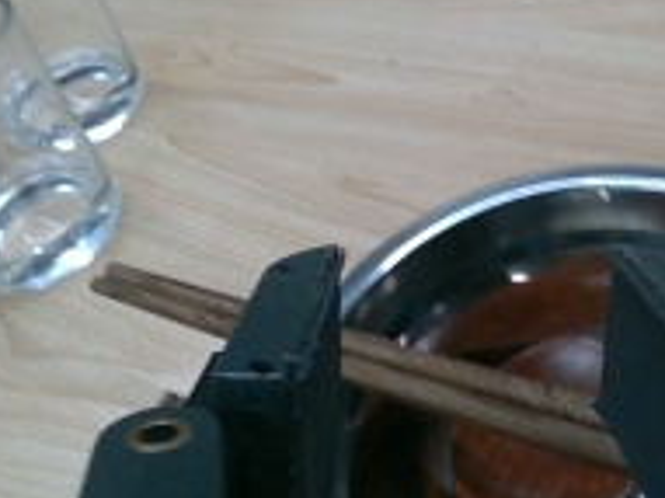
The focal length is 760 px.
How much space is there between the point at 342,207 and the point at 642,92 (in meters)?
0.117

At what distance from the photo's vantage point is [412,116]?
0.295 m

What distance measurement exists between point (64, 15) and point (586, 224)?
0.785 ft

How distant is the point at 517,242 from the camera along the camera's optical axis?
18.7 centimetres

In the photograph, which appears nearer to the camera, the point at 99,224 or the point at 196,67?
the point at 99,224

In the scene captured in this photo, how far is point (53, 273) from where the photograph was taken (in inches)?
11.39

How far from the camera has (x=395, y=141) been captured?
0.288m

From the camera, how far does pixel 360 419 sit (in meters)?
0.175

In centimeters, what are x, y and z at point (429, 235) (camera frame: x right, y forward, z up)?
(2.4, 18.4, 0.3)

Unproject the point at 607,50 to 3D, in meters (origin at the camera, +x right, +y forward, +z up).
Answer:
(0.108, 0.287, 0.078)

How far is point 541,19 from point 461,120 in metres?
0.068

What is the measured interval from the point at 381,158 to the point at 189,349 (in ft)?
0.323

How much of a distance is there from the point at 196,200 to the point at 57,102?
5.9 cm

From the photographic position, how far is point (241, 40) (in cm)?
36.9

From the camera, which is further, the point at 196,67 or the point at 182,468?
the point at 196,67

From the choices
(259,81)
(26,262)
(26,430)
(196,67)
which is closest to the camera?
(26,430)

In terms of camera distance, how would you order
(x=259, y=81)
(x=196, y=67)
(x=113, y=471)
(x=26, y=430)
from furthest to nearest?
1. (x=196, y=67)
2. (x=259, y=81)
3. (x=26, y=430)
4. (x=113, y=471)

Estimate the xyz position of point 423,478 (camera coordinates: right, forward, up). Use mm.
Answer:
(21, 173, -53)

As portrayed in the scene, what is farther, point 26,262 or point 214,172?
point 214,172

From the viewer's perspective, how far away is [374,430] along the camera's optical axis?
6.93 inches

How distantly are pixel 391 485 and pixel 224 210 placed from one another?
0.482ft

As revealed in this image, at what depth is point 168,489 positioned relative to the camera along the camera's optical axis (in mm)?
63

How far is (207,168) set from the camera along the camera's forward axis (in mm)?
310
